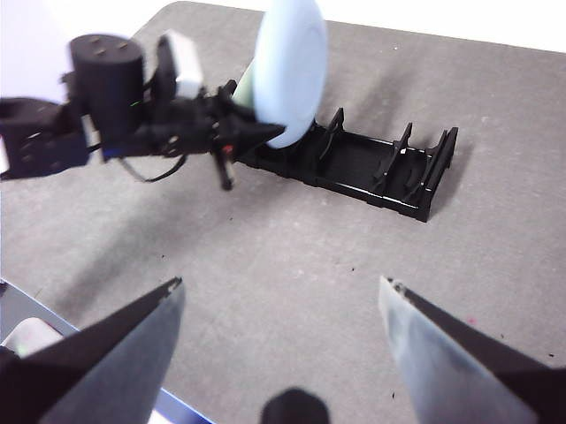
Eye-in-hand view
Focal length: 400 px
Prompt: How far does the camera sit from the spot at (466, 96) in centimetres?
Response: 69.0

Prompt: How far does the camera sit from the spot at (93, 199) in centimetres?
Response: 73.1

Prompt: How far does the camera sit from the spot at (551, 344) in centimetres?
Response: 46.3

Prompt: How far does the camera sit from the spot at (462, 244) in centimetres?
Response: 55.0

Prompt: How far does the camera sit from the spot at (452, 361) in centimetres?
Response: 9.1

